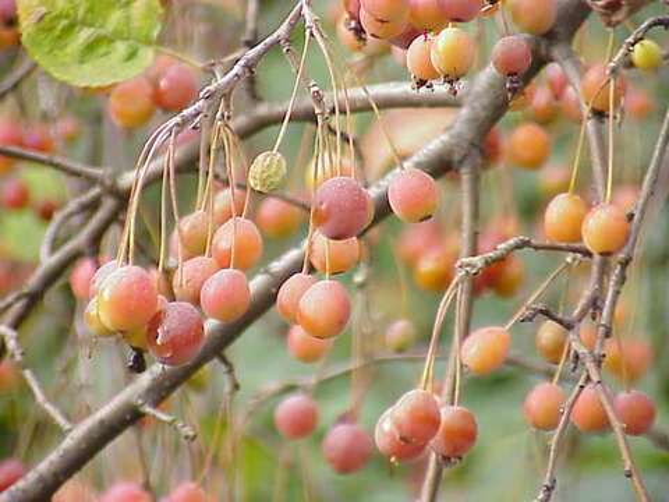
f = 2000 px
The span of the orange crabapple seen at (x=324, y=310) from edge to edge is 1 centimeter.
